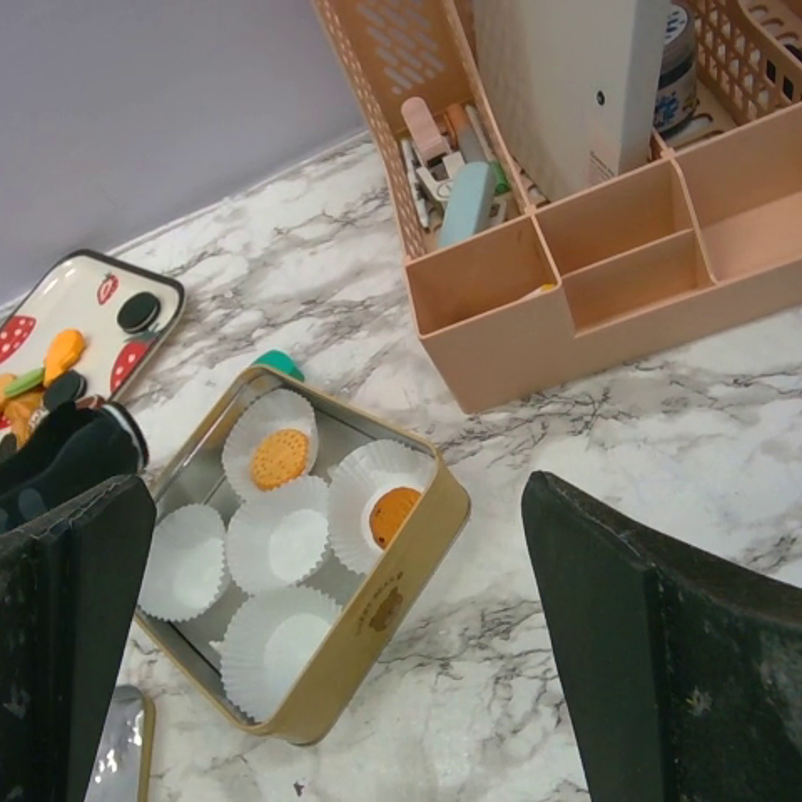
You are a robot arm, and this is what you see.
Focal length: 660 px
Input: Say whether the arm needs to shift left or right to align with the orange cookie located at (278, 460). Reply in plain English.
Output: The orange cookie located at (278, 460) is positioned to the gripper's left.
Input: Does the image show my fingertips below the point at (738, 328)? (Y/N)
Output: Y.
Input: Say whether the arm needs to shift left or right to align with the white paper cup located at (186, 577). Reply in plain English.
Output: The white paper cup located at (186, 577) is positioned to the gripper's left.
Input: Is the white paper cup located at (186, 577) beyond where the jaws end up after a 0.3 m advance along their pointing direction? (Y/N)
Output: N
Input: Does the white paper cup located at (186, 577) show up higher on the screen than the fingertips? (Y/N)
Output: N.
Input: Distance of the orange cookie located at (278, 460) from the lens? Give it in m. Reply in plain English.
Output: The camera sees the orange cookie located at (278, 460) at a depth of 0.462 m.
